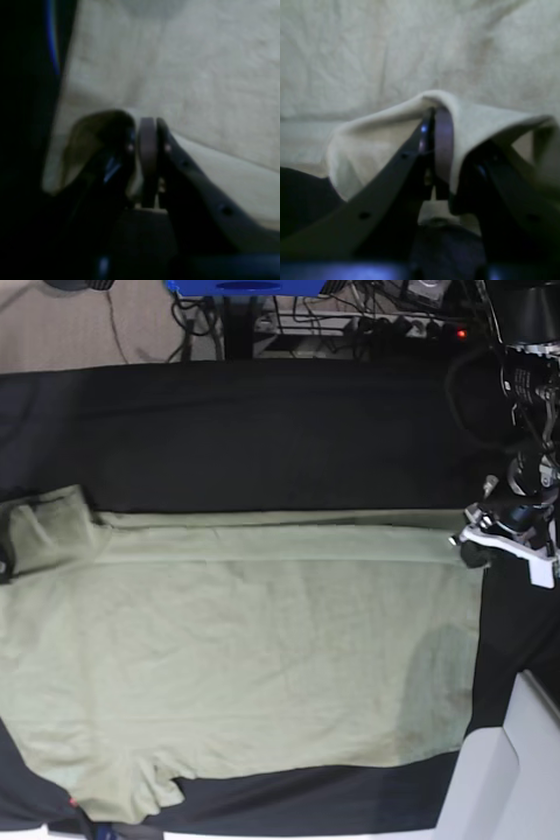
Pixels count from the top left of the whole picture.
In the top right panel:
### Distance of the T-shirt @ (354, 58) from the lens, in centimeters? Answer in JSON.
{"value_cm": 19.4}

### How far back is the spot at pixel (350, 35) relative to the spot at pixel (515, 87), as seen by the camera, in centimeters? Answer in JSON.
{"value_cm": 6.4}

### Would the spot at pixel (425, 21) be more than 7 centimeters from the camera in this shot? Answer in JSON.
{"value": true}

### Can you estimate how far the spot at pixel (479, 168) is from the T-shirt @ (354, 58), in centimeters? Answer in JSON.
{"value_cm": 16.0}

### How do the spot at pixel (479, 168) and the spot at pixel (284, 114) compare, which is closer to the camera? Answer in JSON.
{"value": "spot at pixel (479, 168)"}

### Tell me the distance from the camera to the spot at pixel (538, 30). Measure in centimeters. Answer in JSON.
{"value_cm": 11.7}

